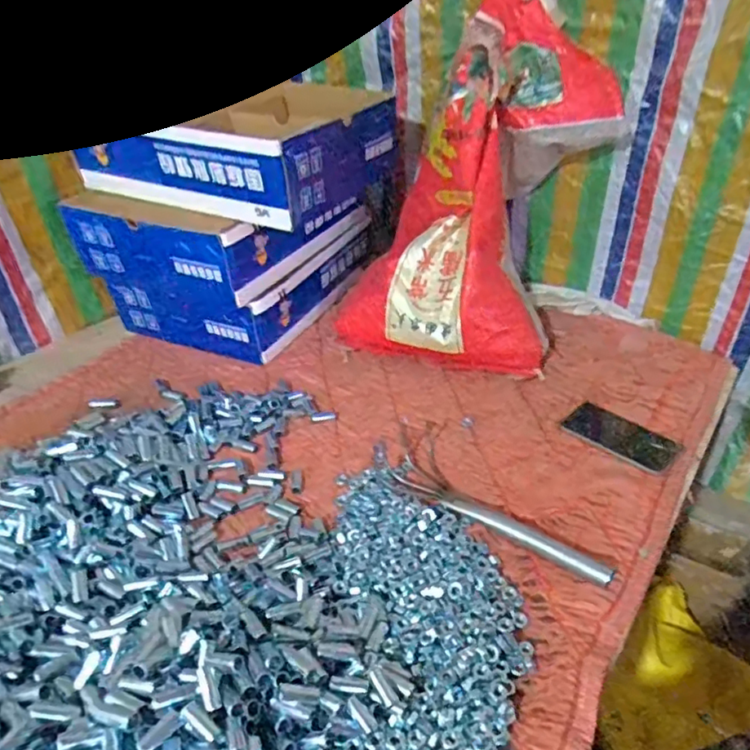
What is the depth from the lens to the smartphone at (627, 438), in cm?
82.2
